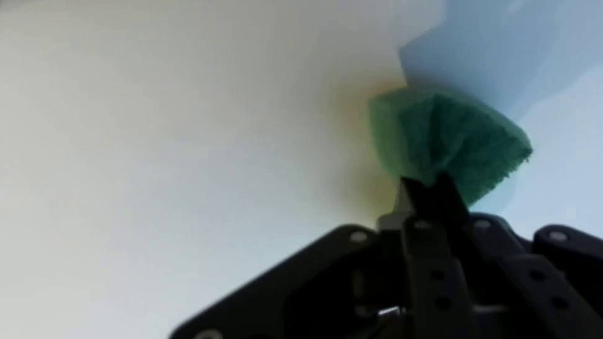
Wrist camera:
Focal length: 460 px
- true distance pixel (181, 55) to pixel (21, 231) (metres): 0.103
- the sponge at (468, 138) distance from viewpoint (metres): 0.153
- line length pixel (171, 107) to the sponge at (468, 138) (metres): 0.109
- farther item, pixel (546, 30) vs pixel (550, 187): pixel (550, 187)
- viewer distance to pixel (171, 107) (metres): 0.176
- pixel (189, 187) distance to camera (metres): 0.193
